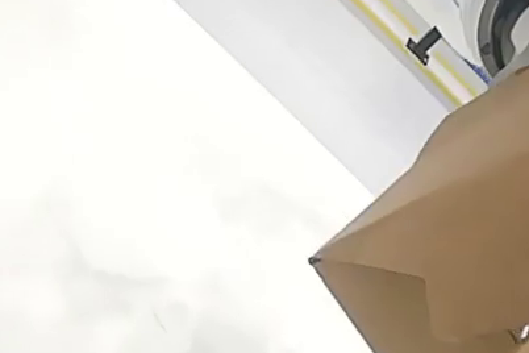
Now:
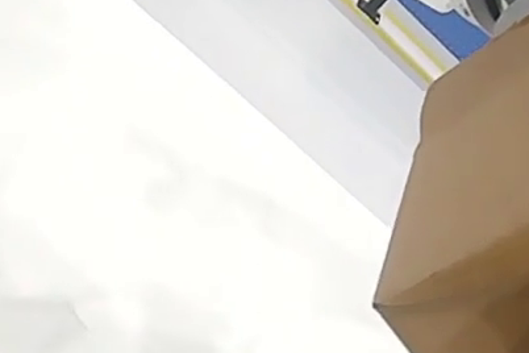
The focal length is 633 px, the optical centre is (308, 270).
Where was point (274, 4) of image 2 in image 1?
[326, 42]
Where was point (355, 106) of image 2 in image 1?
[401, 142]
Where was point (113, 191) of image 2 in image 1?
[183, 205]
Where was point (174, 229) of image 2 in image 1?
[236, 243]
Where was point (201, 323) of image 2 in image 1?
[258, 331]
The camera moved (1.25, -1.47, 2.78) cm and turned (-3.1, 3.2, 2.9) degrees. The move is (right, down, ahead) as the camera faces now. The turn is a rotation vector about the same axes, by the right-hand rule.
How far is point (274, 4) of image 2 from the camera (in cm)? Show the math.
Match in image 1: (326, 42)
Lens distortion: small
Without the rotation = (326, 42) rotated by (3.1, -3.2, -2.9) degrees = (278, 3)
Disparity in x = 278 - 274 = 4 px, too small to triangulate
Estimated depth: about 236.8 cm
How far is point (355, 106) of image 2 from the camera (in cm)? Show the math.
Match in image 1: (401, 142)
Lens distortion: small
Without the rotation = (401, 142) rotated by (3.1, -3.2, -2.9) degrees = (359, 103)
Disparity in x = 359 - 355 = 4 px, too small to triangulate
Estimated depth: about 235.5 cm
